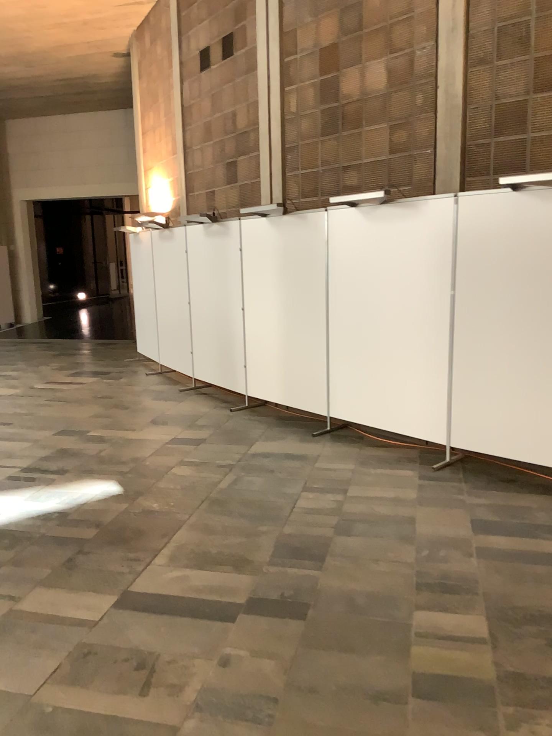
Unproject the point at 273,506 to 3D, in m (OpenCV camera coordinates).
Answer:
(-0.01, 0.93, 3.89)

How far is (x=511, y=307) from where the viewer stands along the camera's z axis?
408cm

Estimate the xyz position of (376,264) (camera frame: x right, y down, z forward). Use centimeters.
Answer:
(80, -75, 482)

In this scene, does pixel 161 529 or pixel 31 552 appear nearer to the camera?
pixel 31 552

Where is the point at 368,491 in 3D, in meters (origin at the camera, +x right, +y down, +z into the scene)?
(0.62, 0.88, 4.07)

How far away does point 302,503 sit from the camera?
3916 millimetres

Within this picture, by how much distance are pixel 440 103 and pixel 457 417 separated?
91.3 inches

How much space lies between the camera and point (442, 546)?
330cm

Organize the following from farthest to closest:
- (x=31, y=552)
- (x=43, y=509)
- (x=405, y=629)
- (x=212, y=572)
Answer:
(x=43, y=509) → (x=31, y=552) → (x=212, y=572) → (x=405, y=629)

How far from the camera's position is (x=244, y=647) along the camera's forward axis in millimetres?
2504

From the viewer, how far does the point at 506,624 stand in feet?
8.55

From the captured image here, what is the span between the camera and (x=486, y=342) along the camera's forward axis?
4250 mm

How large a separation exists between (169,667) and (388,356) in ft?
10.0

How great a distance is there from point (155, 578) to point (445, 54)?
405cm

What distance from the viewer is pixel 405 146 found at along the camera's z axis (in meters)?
4.82

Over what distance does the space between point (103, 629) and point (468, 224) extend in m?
3.35

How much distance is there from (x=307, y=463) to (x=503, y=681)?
250cm

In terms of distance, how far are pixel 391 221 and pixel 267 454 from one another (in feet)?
6.73

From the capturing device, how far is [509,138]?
423 centimetres

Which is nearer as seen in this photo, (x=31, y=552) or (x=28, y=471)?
(x=31, y=552)

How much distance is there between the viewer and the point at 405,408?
483 cm

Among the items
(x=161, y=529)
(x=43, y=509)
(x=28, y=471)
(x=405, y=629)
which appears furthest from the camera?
(x=28, y=471)
